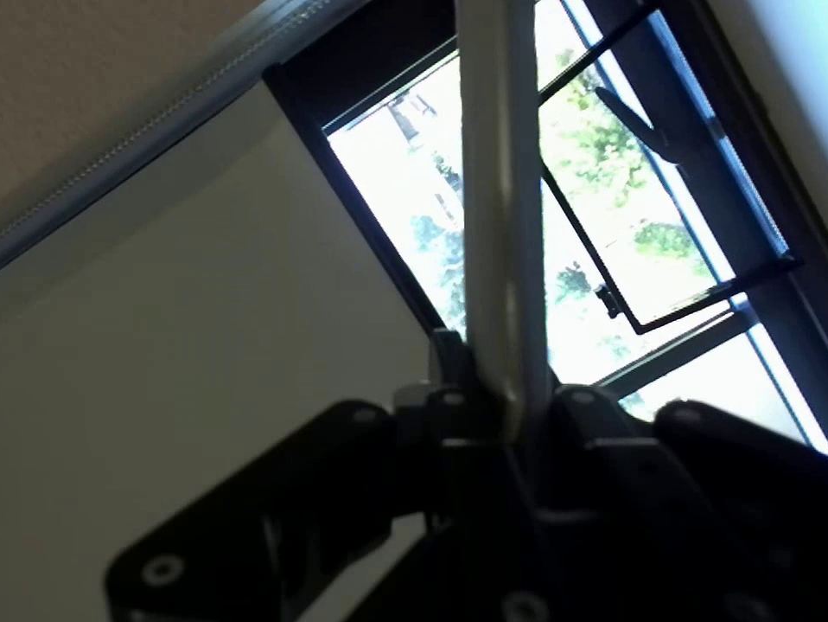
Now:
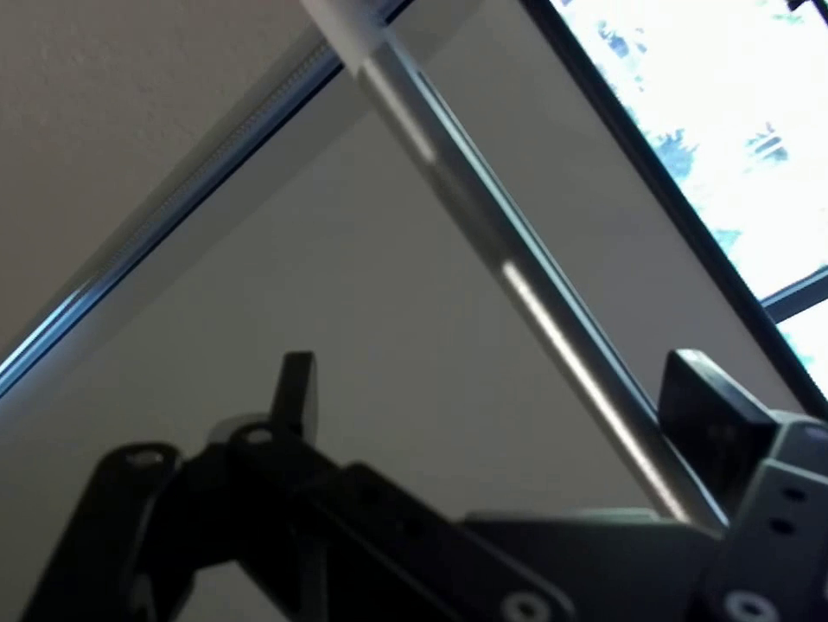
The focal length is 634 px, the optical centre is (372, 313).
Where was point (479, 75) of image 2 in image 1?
[266, 198]
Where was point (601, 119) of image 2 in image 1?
[374, 251]
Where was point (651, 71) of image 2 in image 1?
[428, 212]
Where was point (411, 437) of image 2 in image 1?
hidden
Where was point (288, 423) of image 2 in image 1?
on the gripper
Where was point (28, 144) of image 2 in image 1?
out of view
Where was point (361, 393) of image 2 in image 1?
[133, 508]
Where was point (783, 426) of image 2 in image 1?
on the gripper
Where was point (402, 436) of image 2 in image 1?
hidden
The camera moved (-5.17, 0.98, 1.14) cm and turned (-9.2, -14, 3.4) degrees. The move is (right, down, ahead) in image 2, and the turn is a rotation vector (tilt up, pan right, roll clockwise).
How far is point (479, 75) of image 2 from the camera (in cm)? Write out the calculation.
Match in image 1: (266, 198)
Lens distortion: small
Corrected for the turn = (266, 198) rotated by (9.2, 14, -3.4) degrees = (411, 93)
Parallax in x = 411 − 479 = -68 px
Pixels from centre = 411 − 372 = 39 px
Depth = (focal length × move right − pixels from centre × move ahead) / parallax = (634 × (-5.17) − 39 × 1.14) / (-68) = (-3277.78 − 44.46) / (-68) = -3322.24 / (-68) = 48.9 cm
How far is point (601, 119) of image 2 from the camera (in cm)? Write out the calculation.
Match in image 1: (374, 251)
Lens distortion: small
Corrected for the turn = (374, 251) rotated by (9.2, 14, -3.4) degrees = (528, 137)
Parallax in x = 528 − 601 = -73 px
Pixels from centre = 528 − 372 = 156 px
Depth = (focal length × move right − pixels from centre × move ahead) / parallax = (634 × (-5.17) − 156 × 1.14) / (-73) = (-3277.78 − 177.84) / (-73) = -3455.62 / (-73) = 47.3 cm
